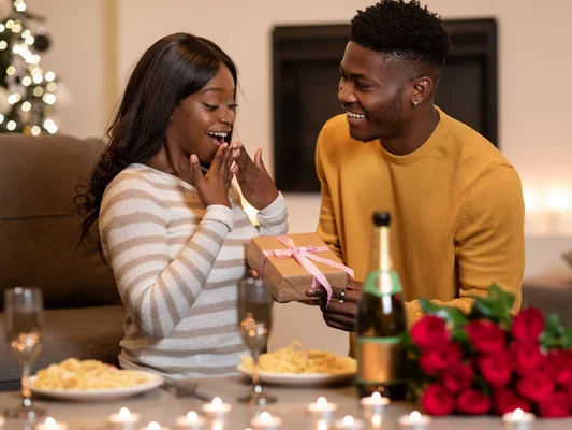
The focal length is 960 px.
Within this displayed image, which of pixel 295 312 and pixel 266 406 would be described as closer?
pixel 266 406

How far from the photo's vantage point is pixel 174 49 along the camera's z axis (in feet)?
7.30

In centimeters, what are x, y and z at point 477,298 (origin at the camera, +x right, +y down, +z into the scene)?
(29, 13, 147)

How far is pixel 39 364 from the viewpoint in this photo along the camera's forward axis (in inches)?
107

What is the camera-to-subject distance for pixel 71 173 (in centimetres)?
332

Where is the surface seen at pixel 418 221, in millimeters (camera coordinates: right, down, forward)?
(333, 18, 2425)

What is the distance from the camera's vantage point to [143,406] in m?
1.53

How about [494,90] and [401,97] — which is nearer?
[401,97]

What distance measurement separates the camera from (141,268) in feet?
6.39

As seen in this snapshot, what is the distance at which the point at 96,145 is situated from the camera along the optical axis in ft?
11.3

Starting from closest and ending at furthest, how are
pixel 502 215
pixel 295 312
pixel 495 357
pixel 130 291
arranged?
pixel 495 357 < pixel 130 291 < pixel 502 215 < pixel 295 312

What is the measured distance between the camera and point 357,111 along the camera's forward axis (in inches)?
93.2

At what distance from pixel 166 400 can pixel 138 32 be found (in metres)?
4.84

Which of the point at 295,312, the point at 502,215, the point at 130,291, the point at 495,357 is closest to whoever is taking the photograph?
the point at 495,357

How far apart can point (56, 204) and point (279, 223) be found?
1.19 meters

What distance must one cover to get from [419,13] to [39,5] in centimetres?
482

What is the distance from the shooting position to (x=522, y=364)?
1.39 metres

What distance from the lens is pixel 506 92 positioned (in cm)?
570

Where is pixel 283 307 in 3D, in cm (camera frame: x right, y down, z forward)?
(-1, 50, 521)

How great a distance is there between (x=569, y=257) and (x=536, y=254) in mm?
869

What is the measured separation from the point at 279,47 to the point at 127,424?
4775 millimetres

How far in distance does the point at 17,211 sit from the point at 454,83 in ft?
10.9
